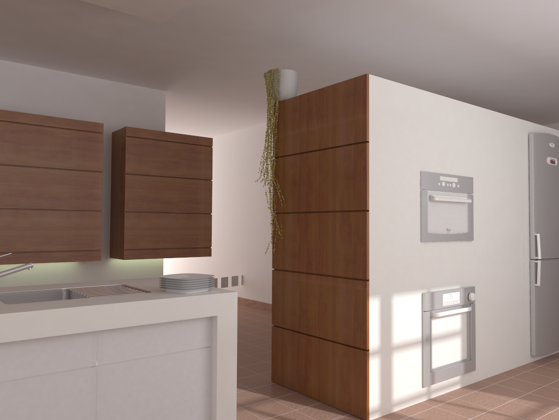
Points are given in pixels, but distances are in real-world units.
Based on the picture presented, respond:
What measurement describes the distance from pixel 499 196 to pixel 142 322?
2.92 metres

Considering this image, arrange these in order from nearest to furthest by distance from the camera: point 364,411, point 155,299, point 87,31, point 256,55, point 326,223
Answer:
1. point 155,299
2. point 364,411
3. point 326,223
4. point 87,31
5. point 256,55

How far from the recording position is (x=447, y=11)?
3.13 metres

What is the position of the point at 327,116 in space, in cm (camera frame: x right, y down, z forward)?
(30, -59, 308)

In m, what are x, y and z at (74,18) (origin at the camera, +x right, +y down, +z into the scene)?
(-1.38, -1.29, 3.26)

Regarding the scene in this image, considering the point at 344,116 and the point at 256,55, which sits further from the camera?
the point at 256,55

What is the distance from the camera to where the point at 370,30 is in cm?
344

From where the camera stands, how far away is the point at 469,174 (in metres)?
3.48

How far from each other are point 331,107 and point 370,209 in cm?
72

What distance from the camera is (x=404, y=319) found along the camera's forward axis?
2984 millimetres

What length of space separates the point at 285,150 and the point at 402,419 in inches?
73.1

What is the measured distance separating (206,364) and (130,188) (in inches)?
101

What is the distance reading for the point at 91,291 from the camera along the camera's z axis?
2293 millimetres

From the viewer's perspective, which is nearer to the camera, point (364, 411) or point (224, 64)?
point (364, 411)

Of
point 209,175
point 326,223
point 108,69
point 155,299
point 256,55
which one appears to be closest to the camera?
point 155,299

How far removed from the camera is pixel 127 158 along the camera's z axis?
4371 mm

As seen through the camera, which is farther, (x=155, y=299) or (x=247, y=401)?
(x=247, y=401)

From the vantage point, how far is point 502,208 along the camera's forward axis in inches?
148

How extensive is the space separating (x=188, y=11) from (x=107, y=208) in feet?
7.23

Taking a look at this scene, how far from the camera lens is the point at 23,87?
419cm

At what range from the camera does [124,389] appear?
197 cm

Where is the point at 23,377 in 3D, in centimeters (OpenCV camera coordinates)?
(-92, 60, 174)

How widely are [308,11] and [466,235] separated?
1.87 metres
